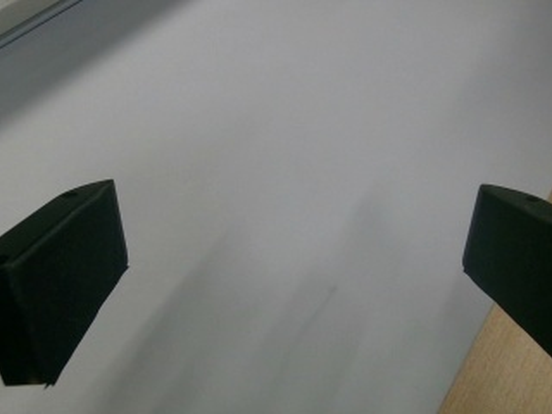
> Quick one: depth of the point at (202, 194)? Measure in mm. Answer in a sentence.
The estimated depth of the point at (202, 194) from the camera is 146 millimeters.
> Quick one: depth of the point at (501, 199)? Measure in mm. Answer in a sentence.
The estimated depth of the point at (501, 199) from the camera is 79 millimeters.
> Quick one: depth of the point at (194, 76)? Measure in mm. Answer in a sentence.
The estimated depth of the point at (194, 76) from the camera is 176 millimeters.
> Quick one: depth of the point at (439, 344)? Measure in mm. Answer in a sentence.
The estimated depth of the point at (439, 344) from the camera is 123 millimeters.
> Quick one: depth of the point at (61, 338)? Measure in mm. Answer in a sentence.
The estimated depth of the point at (61, 338) from the camera is 72 millimeters.
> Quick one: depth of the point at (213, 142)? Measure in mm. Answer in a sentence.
The estimated depth of the point at (213, 142) from the camera is 158 millimeters.
